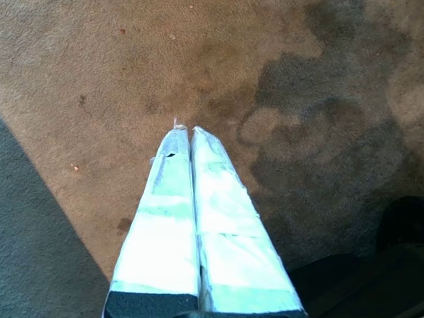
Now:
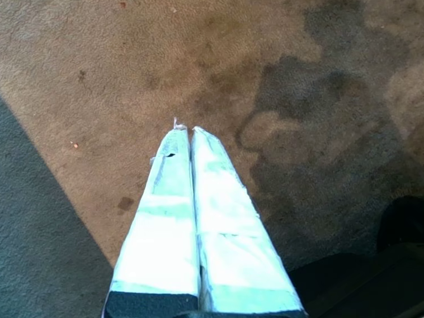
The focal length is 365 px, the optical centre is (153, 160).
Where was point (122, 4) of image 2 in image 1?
[122, 30]
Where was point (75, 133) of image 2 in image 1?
[76, 156]
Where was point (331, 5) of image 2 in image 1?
[328, 33]
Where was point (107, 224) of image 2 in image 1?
[106, 244]
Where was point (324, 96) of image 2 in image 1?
[320, 121]
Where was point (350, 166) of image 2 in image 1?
[346, 189]
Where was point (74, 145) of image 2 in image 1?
[75, 167]
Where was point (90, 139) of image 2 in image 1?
[90, 162]
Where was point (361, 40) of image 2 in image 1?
[357, 67]
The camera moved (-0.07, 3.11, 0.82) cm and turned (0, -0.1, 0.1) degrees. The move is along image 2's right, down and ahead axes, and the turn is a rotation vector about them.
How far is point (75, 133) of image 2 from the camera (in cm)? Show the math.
Same point in image 1: (76, 156)
Lens distortion: small
With the camera's turn undone = (76, 156) rotated by (0, 0.1, -0.1) degrees = (77, 156)
Shift in y = 156 - 133 = 23 px
Pixels from centre = 156 - 160 = -4 px
Depth = (focal length * move down - pixels from centre * move ahead) / shift = (365 * 3.11 - (-4) * 0.82) / 23 = (1135.15 - (-3.28)) / 23 = 1138.43 / 23 = 49.5 cm
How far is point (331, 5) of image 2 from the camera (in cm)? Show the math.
Same point in image 1: (328, 33)
Lens distortion: small
With the camera's turn undone = (328, 33) rotated by (0, 0.1, -0.1) degrees = (329, 33)
Shift in y = 33 - 5 = 28 px
Pixels from centre = 33 - 160 = -127 px
Depth = (focal length * move down - pixels from centre * move ahead) / shift = (365 * 3.11 - (-127) * 0.82) / 28 = (1135.15 - (-104.14)) / 28 = 1239.29 / 28 = 44.3 cm
